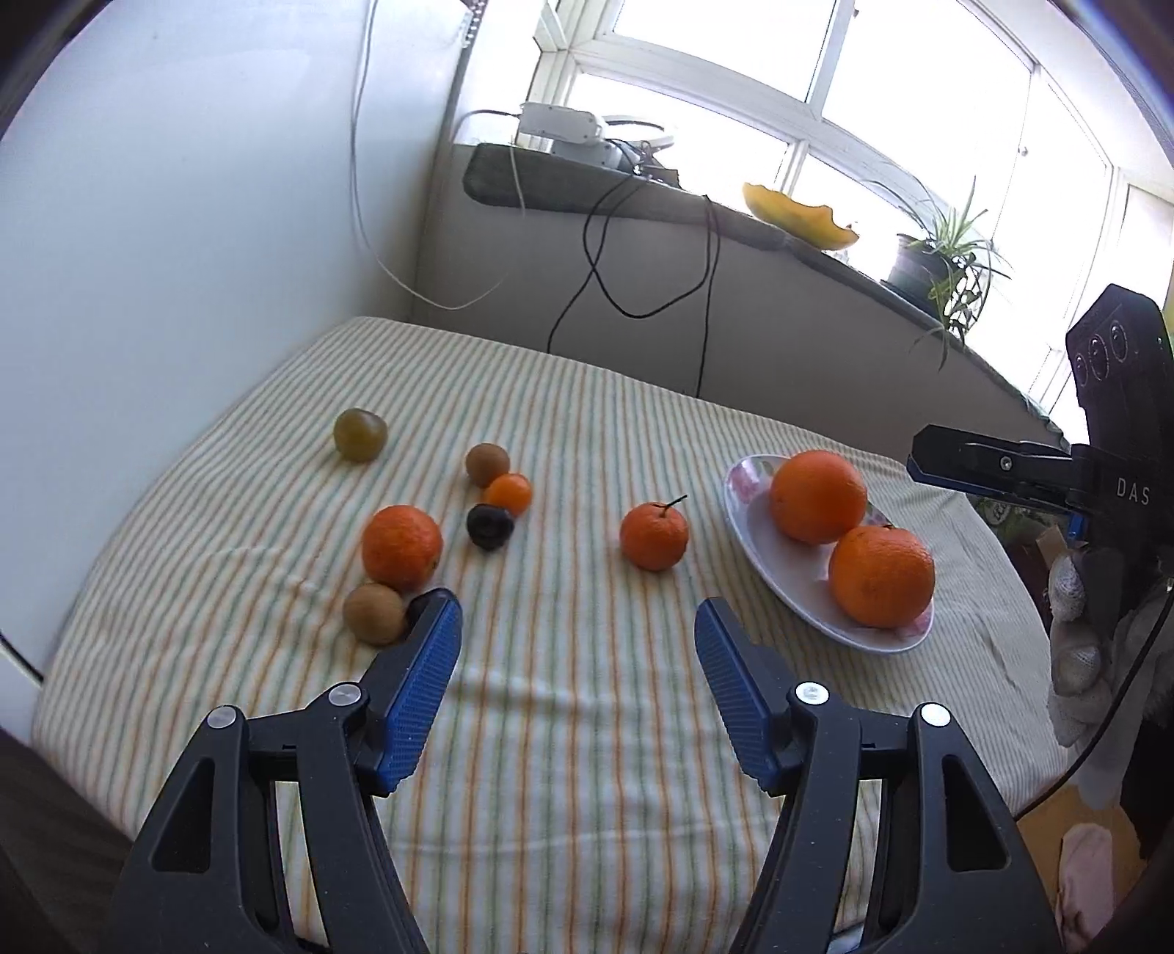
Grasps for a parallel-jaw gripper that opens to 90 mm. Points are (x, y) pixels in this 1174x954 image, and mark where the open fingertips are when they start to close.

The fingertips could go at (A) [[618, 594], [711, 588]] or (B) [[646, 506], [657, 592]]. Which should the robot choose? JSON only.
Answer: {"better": "B", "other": "misses"}

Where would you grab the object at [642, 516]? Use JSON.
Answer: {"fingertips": [[599, 536], [695, 553]]}

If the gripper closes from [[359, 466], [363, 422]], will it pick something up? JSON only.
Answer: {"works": true}

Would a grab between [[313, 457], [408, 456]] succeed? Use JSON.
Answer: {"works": false, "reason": "slips"}

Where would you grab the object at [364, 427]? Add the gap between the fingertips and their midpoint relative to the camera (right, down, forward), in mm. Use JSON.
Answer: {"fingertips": [[311, 451], [410, 432]], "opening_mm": 65, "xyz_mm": [-132, -29, 253]}

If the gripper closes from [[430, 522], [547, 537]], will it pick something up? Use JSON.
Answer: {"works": true}

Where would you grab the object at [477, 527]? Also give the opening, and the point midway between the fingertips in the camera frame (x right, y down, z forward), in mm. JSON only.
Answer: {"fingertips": [[465, 503], [513, 567]], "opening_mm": 48, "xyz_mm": [-46, 23, 227]}

